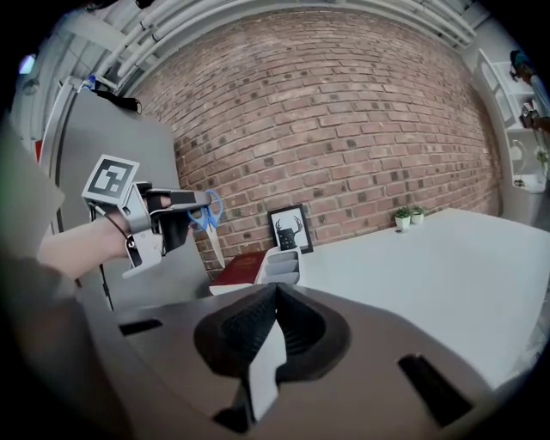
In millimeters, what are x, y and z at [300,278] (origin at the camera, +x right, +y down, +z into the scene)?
(46, 115, 235)

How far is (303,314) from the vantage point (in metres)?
0.069

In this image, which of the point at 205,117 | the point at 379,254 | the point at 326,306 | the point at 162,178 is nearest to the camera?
the point at 326,306

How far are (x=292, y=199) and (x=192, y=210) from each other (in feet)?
1.333

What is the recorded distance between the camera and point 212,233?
0.776 feet

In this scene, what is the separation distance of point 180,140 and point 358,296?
100.0cm

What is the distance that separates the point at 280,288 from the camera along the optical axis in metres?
0.095

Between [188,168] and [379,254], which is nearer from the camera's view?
[379,254]

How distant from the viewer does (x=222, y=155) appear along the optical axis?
0.551 m

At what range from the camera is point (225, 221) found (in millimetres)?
606

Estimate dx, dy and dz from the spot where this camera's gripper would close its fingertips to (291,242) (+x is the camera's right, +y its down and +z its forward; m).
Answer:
(0.049, 0.013, 0.252)

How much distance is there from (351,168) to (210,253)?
2.661 ft

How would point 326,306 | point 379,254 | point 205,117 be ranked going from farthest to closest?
point 205,117 → point 379,254 → point 326,306

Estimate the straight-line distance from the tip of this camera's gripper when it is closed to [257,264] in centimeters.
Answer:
34.4

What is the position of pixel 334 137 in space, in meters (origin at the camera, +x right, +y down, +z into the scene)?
(0.249, -0.354, 0.476)

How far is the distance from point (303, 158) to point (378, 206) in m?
0.401

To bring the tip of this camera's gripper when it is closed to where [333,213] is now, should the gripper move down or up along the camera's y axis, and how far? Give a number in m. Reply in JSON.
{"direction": "up", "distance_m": 0.078}

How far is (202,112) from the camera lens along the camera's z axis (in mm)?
521

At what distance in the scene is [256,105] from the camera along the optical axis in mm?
489

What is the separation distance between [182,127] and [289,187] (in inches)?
27.67

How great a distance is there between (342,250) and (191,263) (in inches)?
25.49

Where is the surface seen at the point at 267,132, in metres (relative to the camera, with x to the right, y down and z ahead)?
(-0.039, -0.380, 0.507)

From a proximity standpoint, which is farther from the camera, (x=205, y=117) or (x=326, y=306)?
(x=205, y=117)

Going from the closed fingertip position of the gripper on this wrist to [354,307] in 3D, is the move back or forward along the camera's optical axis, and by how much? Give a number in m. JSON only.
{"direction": "back", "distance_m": 0.046}

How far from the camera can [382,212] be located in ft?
1.647

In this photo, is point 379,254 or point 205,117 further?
point 205,117

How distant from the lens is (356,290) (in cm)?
25.6
